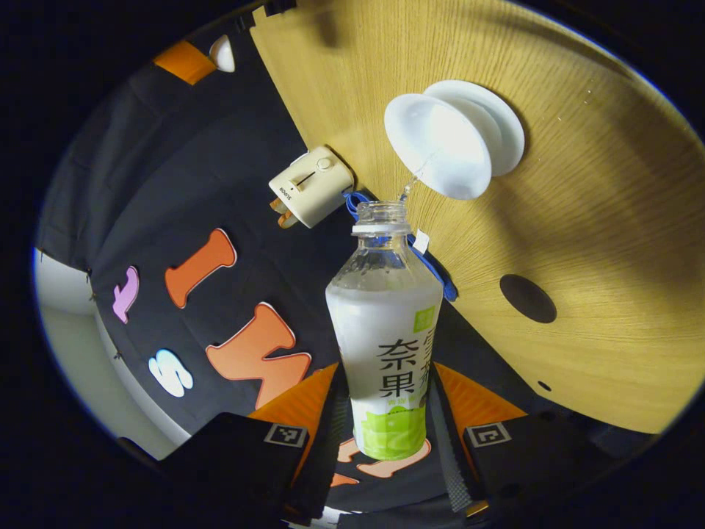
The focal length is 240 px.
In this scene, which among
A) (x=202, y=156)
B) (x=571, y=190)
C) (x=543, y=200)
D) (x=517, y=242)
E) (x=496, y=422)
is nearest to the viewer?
(x=496, y=422)

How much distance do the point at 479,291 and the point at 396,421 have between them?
0.314 metres

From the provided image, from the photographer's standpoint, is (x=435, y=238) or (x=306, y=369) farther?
(x=306, y=369)

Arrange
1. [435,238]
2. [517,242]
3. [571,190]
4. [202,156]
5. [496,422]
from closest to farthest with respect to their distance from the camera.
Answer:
[496,422] → [571,190] → [517,242] → [435,238] → [202,156]

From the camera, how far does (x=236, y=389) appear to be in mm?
566

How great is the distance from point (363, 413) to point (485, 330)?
0.471 metres

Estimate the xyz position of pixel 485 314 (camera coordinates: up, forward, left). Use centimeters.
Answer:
(-11.5, 40.6, -26.3)

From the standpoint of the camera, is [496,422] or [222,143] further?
[222,143]

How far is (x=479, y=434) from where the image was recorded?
0.183ft

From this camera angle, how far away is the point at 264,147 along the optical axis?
0.586m

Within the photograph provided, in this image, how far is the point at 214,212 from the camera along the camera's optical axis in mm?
652

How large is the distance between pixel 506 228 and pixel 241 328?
0.653 meters

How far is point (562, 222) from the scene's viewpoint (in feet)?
0.378

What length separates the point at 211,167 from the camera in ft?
1.900

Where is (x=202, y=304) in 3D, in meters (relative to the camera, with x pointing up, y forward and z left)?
(-0.133, 0.605, 0.465)

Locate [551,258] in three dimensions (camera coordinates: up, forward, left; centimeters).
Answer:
(0.7, 15.1, -17.3)

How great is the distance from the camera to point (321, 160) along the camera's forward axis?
437 millimetres

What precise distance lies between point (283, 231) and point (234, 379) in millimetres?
525

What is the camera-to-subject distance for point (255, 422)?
7.1 centimetres

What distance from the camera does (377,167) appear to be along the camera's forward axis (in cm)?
34.4

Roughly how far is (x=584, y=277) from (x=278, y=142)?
0.762 metres

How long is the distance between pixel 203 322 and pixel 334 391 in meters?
0.669

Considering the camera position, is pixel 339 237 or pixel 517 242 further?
pixel 339 237
